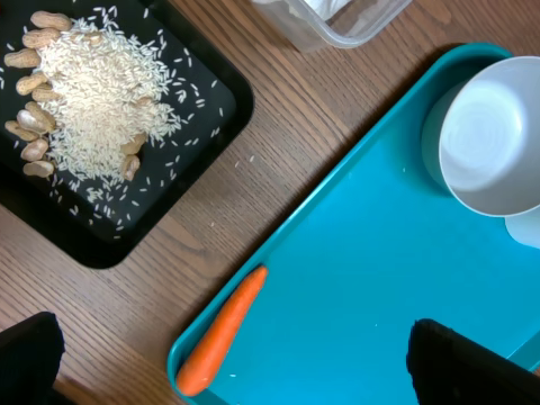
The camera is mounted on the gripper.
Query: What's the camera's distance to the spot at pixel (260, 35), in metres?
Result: 0.290 metres
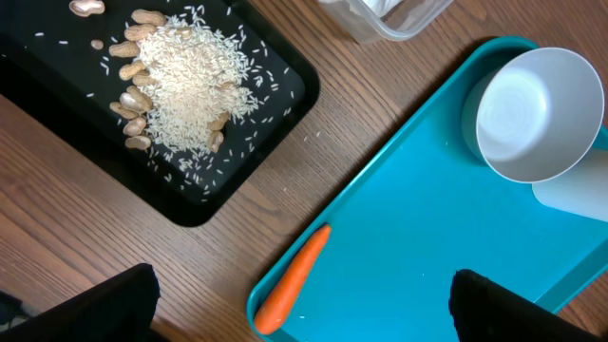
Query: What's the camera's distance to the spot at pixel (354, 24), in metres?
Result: 0.278 metres
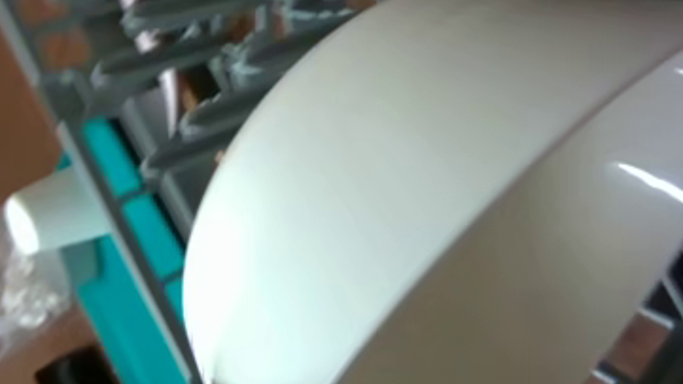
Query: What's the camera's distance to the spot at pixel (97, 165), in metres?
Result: 0.334 metres
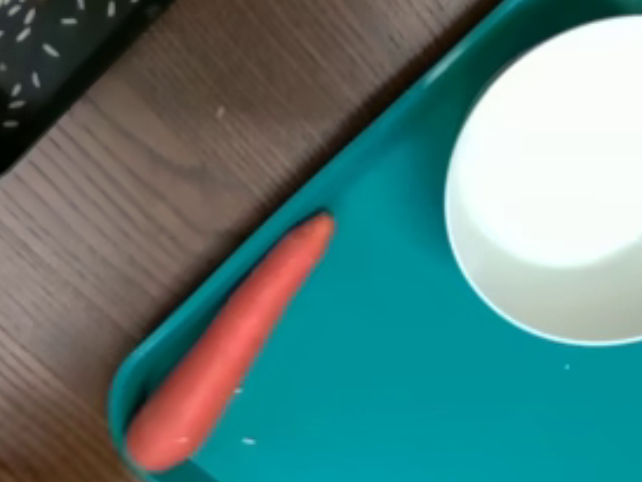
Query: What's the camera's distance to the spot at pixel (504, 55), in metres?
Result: 0.290 metres
